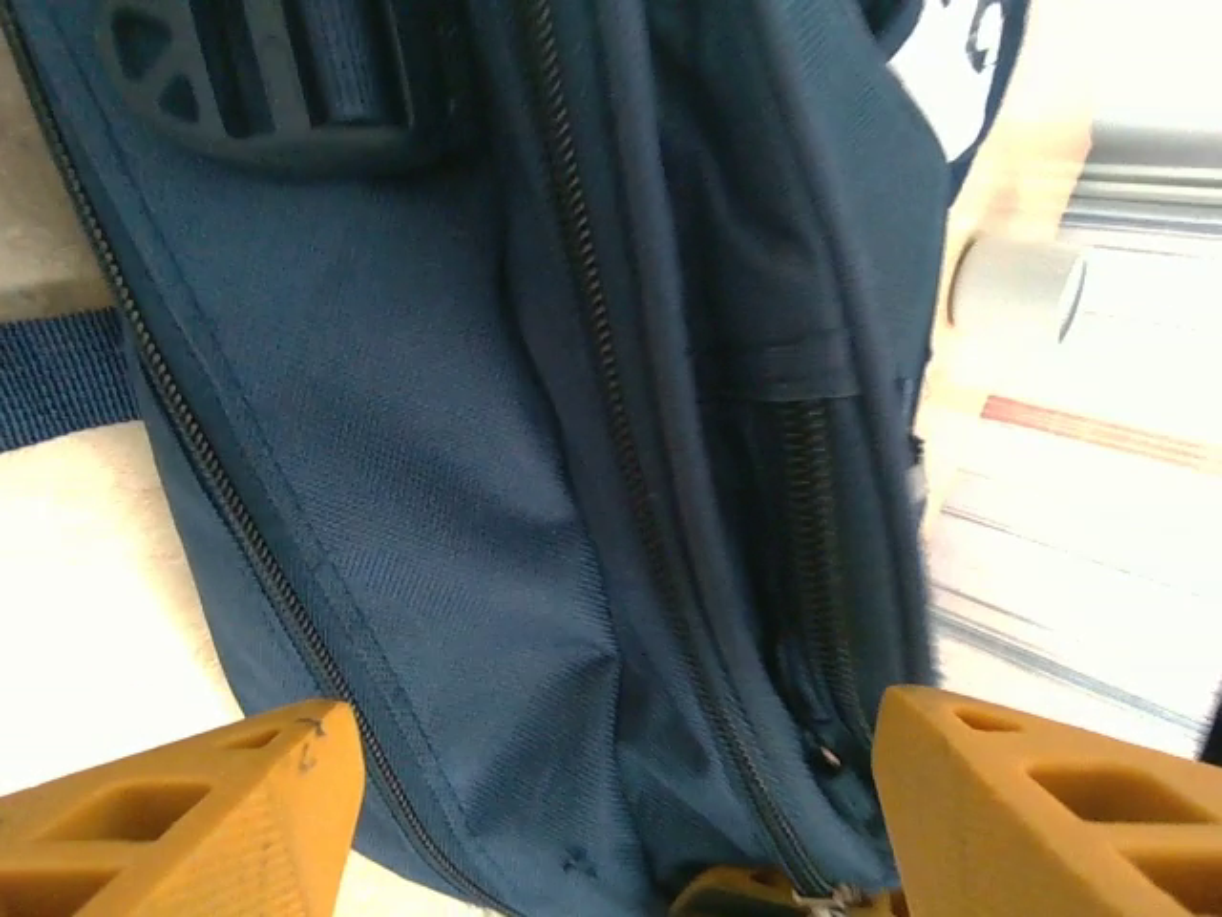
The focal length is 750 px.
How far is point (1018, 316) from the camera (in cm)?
50.9
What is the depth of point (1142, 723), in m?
0.62
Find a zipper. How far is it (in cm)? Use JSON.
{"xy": [291, 610], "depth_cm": 12.4}
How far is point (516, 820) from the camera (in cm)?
15.4
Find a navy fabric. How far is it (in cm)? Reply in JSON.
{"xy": [65, 386], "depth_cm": 15.1}
